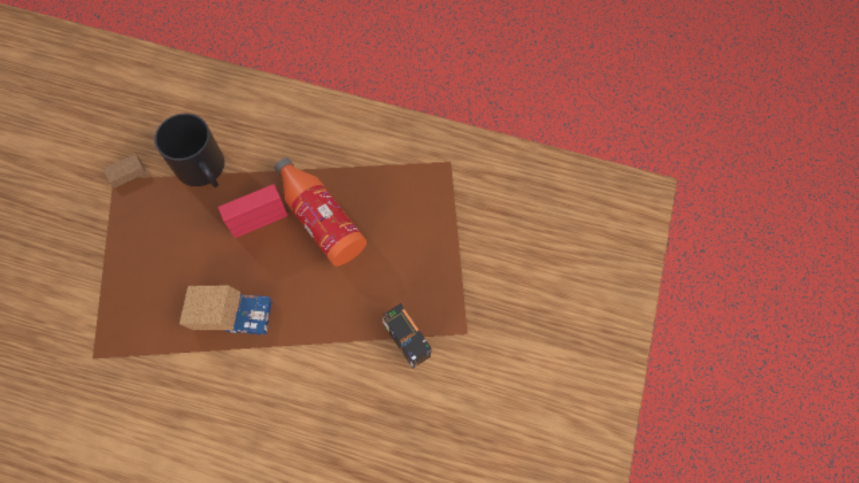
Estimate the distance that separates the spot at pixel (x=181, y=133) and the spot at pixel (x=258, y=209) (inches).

8

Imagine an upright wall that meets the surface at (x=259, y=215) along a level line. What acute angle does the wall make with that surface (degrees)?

0

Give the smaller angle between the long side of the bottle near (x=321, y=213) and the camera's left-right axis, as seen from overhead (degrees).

53

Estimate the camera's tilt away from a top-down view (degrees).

22

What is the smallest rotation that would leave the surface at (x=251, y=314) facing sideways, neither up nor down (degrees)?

90

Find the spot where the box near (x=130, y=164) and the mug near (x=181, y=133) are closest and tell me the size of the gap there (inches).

2

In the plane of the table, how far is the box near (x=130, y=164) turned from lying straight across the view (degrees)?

30

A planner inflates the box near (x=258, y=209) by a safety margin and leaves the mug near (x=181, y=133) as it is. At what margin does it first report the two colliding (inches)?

2

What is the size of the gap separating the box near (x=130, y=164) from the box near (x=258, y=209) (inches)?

7

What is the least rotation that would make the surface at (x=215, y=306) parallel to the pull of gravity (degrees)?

71

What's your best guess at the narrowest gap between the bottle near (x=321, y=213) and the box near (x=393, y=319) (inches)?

5

